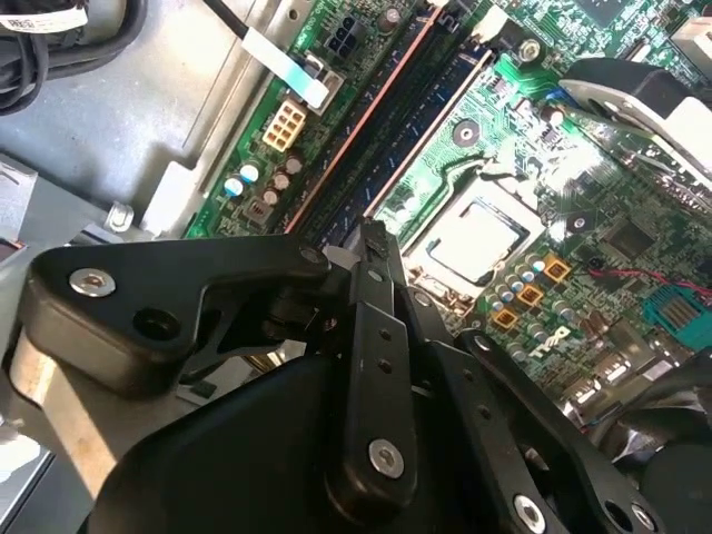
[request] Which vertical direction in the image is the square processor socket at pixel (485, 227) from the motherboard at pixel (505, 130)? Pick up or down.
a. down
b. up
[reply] a. down
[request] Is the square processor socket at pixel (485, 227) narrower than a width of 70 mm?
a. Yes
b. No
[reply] a. Yes
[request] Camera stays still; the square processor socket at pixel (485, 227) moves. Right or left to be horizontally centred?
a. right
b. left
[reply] b. left
